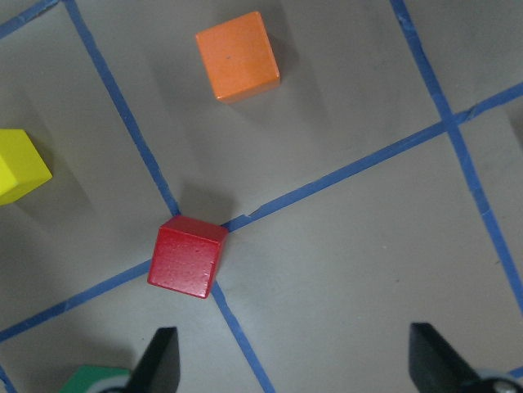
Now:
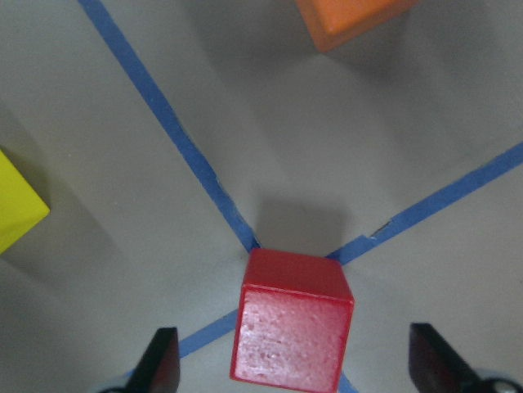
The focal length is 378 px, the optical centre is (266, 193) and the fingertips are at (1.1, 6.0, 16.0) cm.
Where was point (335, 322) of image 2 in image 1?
[209, 254]
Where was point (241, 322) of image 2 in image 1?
[156, 250]
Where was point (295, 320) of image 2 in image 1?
[187, 251]
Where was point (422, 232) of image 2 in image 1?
[279, 216]
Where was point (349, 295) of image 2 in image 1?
[219, 240]
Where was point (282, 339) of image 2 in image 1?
[179, 261]
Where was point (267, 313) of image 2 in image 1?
[171, 245]
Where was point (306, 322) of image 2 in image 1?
[193, 253]
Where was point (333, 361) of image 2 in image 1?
[207, 277]
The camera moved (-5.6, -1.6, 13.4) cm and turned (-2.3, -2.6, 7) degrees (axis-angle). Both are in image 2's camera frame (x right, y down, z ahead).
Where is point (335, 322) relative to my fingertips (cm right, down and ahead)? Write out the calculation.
Match in image 1: (209, 254)
Lens distortion: small
Without the rotation = (209, 254) rotated by (2.3, 2.6, -7) degrees = (234, 244)
Shift in x = 234 - 335 = -101 px
Pixels from centre = 234 - 266 = -32 px
Depth = (focal length · move right - pixels from centre · move ahead) / shift = (378 · (-5.6) - (-32) · 13.4) / (-101) = (-2116.8 - (-428.8)) / (-101) = -1688 / (-101) = 16.7 cm
Right of the camera = (x - centre x) · depth / focal length = (335 - 266) · 16.7 / 378 = 3.0 cm
Down from the camera = (y - centre y) · depth / focal length = (322 - 193) · 16.7 / 378 = 5.7 cm
Offset = (right, down, depth) - fingertips = (3.0, 5.7, 16.7) - (1.1, 6.0, 16.0) = (1.9, -0.3, 0.7) cm
Would closing now pinch that exact spot? maybe
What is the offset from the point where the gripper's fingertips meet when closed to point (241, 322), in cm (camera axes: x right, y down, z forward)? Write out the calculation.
Match in image 1: (156, 250)
Lens distortion: small
Without the rotation = (156, 250) rotated by (2.3, 2.6, -7) degrees = (182, 246)
Shift in y = 246 - 322 = -76 px
Pixels from centre = 246 - 193 = 53 px
Depth = (focal length · move down - pixels from centre · move ahead) / shift = (378 · (-1.6) - 53 · 13.4) / (-76) = (-604.8 - 710.2) / (-76) = -1315 / (-76) = 17.3 cm
Right of the camera = (x - centre x) · depth / focal length = (241 - 266) · 17.3 / 378 = -1.1 cm
Down from the camera = (y - centre y) · depth / focal length = (322 - 193) · 17.3 / 378 = 5.9 cm
Offset = (right, down, depth) - fingertips = (-1.1, 5.9, 17.3) - (1.1, 6.0, 16.0) = (-2.2, -0.1, 1.3) cm
Would closing now pinch that exact spot? maybe
